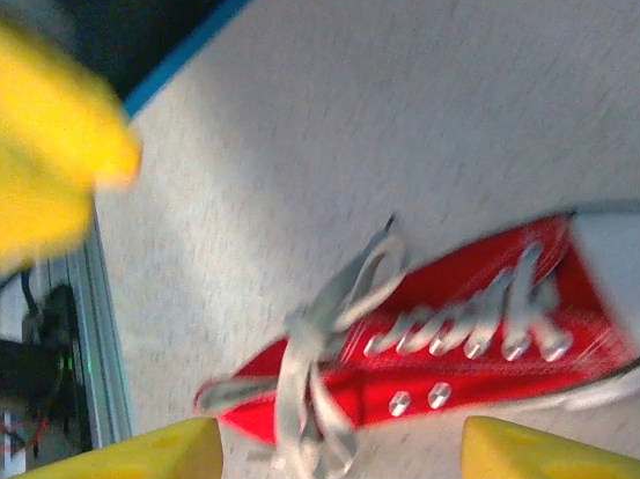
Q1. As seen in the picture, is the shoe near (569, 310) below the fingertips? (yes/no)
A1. No

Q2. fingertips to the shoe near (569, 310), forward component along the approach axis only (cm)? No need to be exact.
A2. Approx. 9 cm

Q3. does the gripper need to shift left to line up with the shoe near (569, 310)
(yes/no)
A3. No

